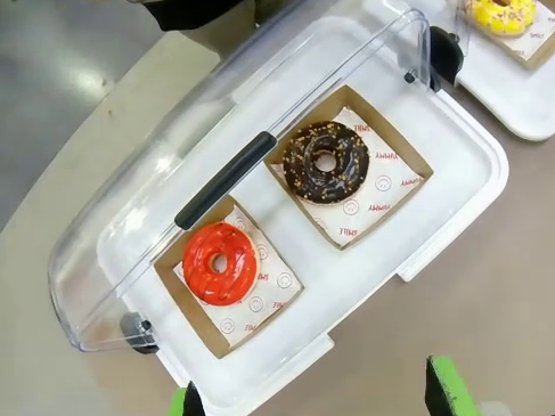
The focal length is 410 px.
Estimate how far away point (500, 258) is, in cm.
40.9
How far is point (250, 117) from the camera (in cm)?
30.2
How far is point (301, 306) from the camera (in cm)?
45.5
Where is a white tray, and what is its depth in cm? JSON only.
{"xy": [468, 162], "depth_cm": 41.0}
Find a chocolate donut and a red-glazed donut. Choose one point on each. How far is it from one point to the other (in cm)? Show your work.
Chocolate donut: pixel (324, 139), depth ≈ 43.9 cm
Red-glazed donut: pixel (225, 287), depth ≈ 45.5 cm
Offset in the image plane ≈ 19.5 cm
Depth offset = 45.5 - 43.9 = 1.6 cm
Straight-line distance = √(offset in the image plane² + depth offset²) = √(19.5² + 1.6²) = 19.6 cm
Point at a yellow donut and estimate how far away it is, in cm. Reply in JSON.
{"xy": [500, 6], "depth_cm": 39.8}
